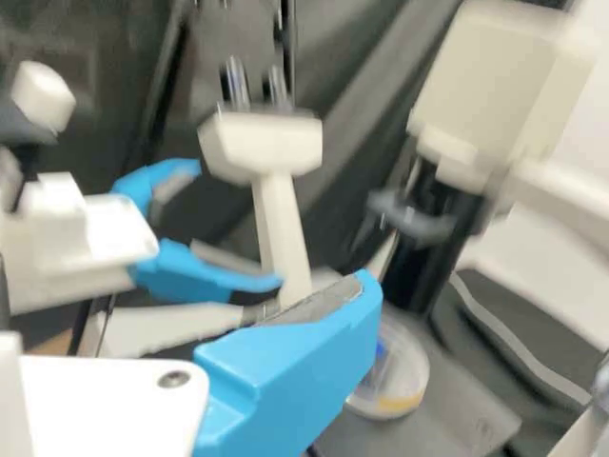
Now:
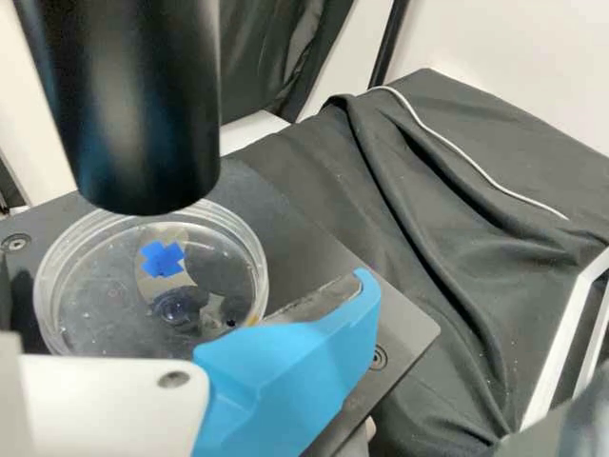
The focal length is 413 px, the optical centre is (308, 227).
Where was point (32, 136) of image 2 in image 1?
[296, 271]
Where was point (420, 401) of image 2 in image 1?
out of view
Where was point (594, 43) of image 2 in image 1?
out of view
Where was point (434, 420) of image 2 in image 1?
out of view
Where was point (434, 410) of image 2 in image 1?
out of view
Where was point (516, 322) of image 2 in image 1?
out of view
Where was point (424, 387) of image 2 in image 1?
out of view
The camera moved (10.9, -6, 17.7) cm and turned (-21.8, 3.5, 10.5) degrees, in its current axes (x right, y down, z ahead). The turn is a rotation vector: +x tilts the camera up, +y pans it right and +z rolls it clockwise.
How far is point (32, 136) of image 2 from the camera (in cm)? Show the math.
Same point in image 1: (296, 271)
Lens distortion: small
Without the rotation = (296, 271) rotated by (21.8, -3.5, -10.5) degrees = (263, 115)
Disparity in x = 263 - 32 = 231 px
Pixels from centre = 263 - 308 = -45 px
Depth = (focal length * move right - pixels from centre * move ahead) / disparity = (413 * 10.9 - (-45) * 17.7) / 231 = (4501.7 - (-796.5)) / 231 = 5298.2 / 231 = 22.9 cm
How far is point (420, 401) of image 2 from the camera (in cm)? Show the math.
Same point in image 1: out of view, so can't triangulate
Depth by eye: about 36.2 cm
